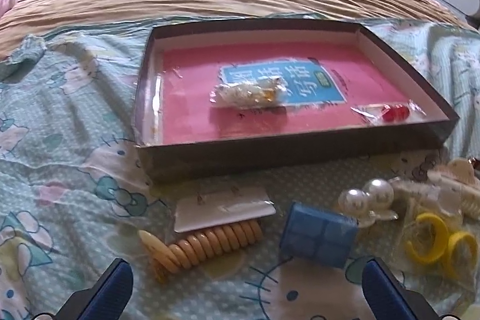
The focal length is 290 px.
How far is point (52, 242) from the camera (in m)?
0.169
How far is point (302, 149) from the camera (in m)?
0.208
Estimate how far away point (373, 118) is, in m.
0.252
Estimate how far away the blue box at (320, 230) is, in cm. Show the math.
Physical size ≈ 3.1 cm
Edge pixels: (312, 261), (326, 210)
Apparent size = √((326 - 312)² + (261 - 210)²) = 53 px
Depth = focal length × physical size / apparent size = 290 × 3.1 / 53 = 17.0 cm
